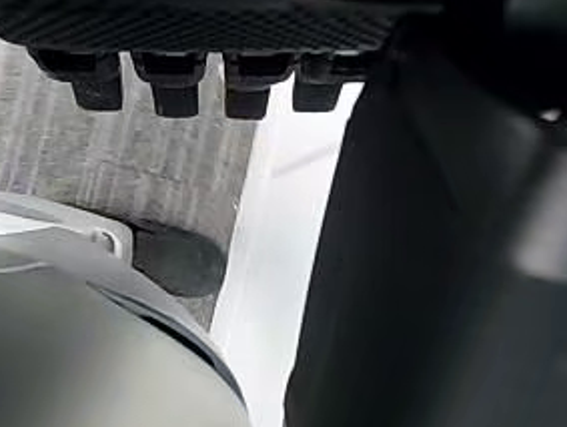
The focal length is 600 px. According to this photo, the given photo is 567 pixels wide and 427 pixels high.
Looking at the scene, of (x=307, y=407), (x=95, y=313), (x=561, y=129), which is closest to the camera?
(x=561, y=129)

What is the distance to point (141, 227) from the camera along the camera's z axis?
0.615 m

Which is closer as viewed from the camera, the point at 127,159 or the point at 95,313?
the point at 95,313

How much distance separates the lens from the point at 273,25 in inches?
2.83

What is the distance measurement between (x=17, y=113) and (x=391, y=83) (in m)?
0.597

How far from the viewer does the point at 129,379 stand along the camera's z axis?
0.275ft

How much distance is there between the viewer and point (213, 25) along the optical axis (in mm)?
72

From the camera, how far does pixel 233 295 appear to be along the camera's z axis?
57.7 centimetres

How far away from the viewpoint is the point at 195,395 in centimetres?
8.9

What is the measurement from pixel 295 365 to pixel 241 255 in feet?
1.677

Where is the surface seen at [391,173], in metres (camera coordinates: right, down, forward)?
(0.010, -0.004, 0.059)

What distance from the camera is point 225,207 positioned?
2.101ft

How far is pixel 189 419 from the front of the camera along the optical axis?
84mm

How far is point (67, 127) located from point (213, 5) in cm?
57.5

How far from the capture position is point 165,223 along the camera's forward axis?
0.622 meters

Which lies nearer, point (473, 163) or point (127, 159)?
point (473, 163)

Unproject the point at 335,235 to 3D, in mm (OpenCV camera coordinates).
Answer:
(6, 3, 70)

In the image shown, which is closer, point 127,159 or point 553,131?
point 553,131

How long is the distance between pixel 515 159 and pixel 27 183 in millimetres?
604

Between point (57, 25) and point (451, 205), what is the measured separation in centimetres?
5.2

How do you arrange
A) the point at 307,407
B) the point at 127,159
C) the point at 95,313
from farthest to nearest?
the point at 127,159, the point at 95,313, the point at 307,407

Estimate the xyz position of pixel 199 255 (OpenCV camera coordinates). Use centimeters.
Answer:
(-8.9, 4.5, 62.9)

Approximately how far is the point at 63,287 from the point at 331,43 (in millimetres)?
59
